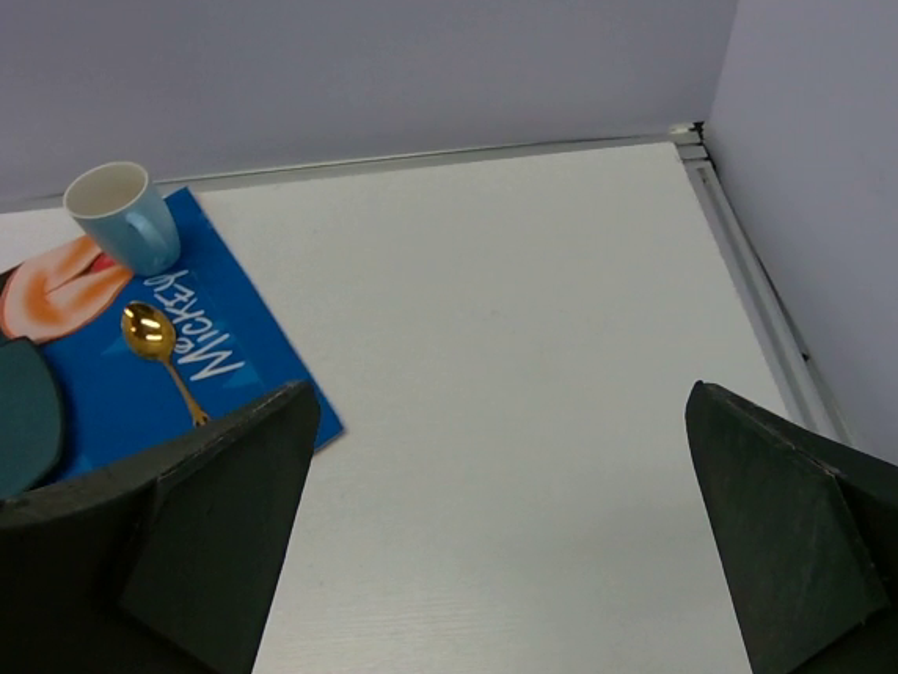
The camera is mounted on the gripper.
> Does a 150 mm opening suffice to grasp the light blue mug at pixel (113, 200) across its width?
yes
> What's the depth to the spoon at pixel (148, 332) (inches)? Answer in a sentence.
The distance between the lens and the spoon at pixel (148, 332) is 23.5 in.
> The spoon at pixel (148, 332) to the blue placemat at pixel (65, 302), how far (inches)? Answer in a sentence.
Measured in 3D, the distance from the spoon at pixel (148, 332) to the blue placemat at pixel (65, 302) is 5.3 in.
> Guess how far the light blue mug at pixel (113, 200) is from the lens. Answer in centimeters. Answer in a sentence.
Relative to the camera, the light blue mug at pixel (113, 200) sits at a depth of 62.6 cm.
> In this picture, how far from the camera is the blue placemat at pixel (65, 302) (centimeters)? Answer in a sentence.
The depth of the blue placemat at pixel (65, 302) is 64.9 cm.
